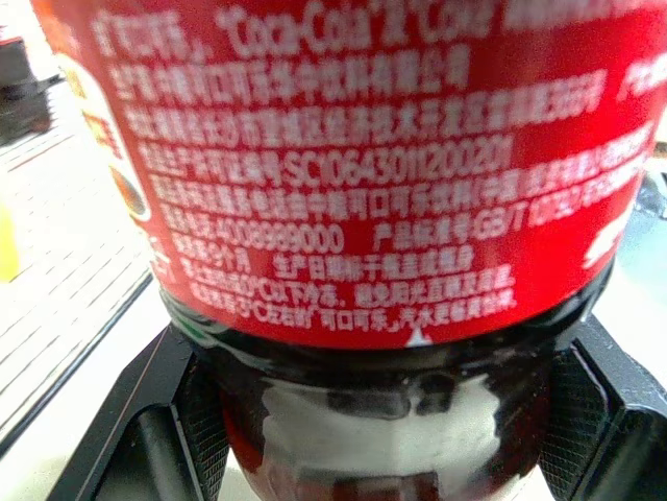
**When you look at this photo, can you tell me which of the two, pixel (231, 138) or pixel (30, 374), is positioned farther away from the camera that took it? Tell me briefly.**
Looks like pixel (30, 374).

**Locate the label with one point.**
(354, 187)

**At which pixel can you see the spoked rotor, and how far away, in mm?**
I don't see the spoked rotor anywhere in the frame.

